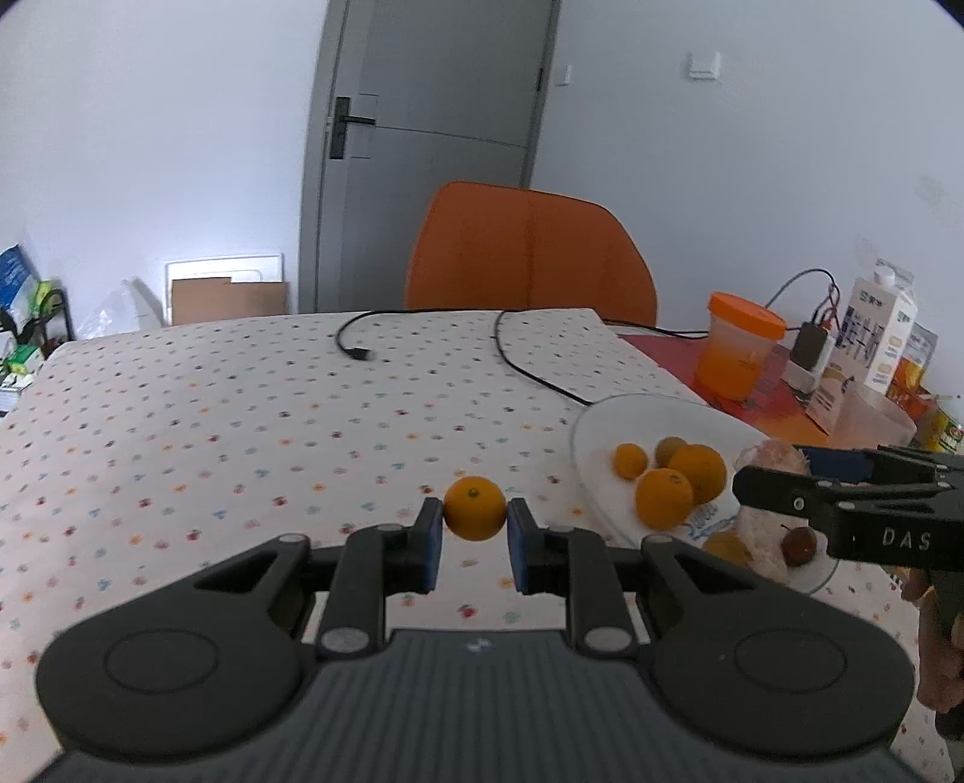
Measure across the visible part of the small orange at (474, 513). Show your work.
Actual size ≈ 2.3 cm
Edges: (474, 476), (474, 541)
Apparent size = 541 - 476 = 65 px
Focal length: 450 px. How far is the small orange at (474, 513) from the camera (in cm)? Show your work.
Distance = focal length × actual size / apparent size = 450 × 2.3 / 65 = 15.9 cm
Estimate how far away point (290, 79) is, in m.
1.14
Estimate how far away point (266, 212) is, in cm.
136.6
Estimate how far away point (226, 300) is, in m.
1.38
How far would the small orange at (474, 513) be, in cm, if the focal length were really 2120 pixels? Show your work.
Distance = focal length × actual size / apparent size = 2120 × 2.3 / 65 = 75.0 cm
